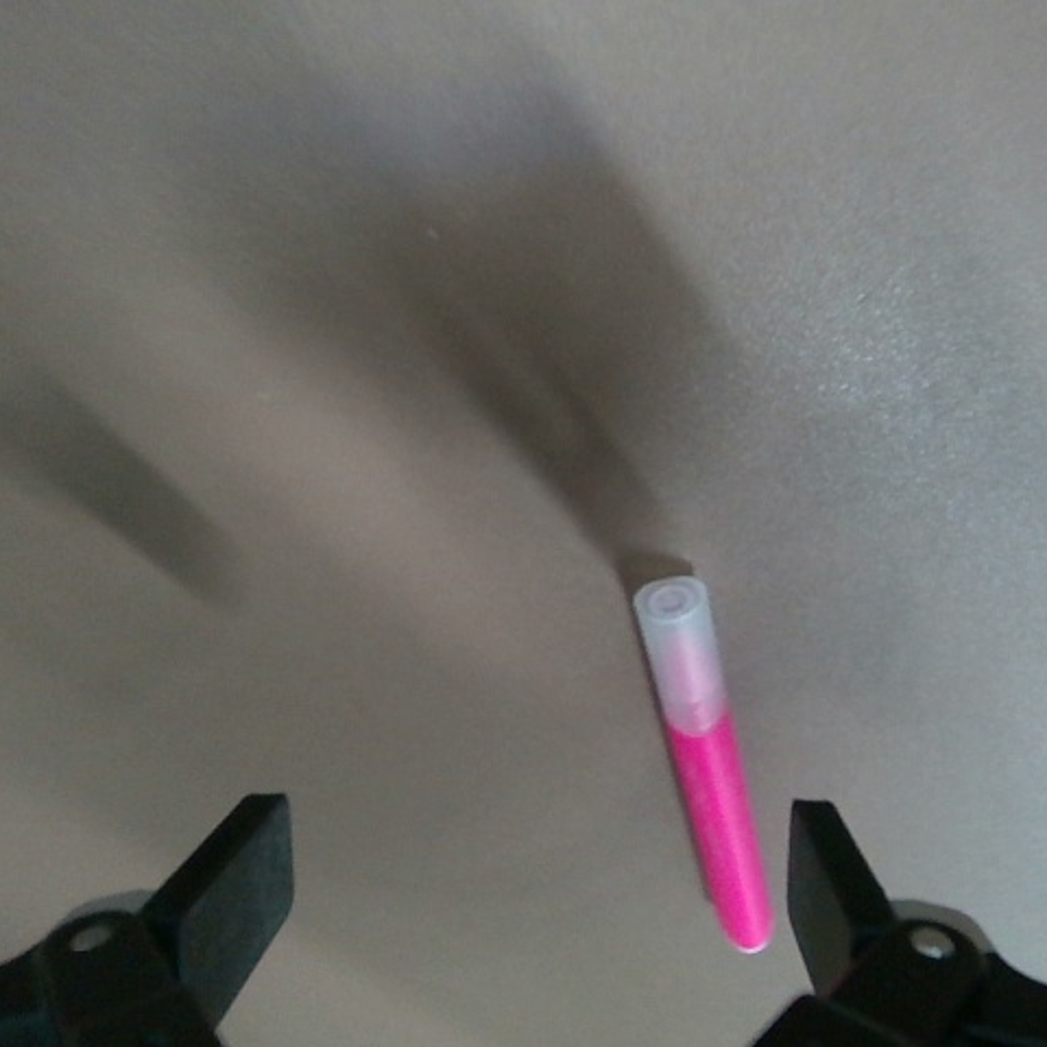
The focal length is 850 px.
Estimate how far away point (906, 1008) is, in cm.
9.1
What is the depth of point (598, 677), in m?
0.203
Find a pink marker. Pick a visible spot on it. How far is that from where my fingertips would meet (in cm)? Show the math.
Where the fingertips would meet: at (541, 852), depth ≈ 16.4 cm
Pink marker: at (707, 781), depth ≈ 21.0 cm
Forward = object depth - fingertip depth = 21.0 - 16.4 = 4.6 cm
Right of the fingertips ≈ 3.8 cm
Down from the fingertips ≈ 0.0 cm
Distance = √(forward² + right² + down²) = √(4.6² + 3.8² + 0.0²) = 6.0 cm
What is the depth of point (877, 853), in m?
0.246
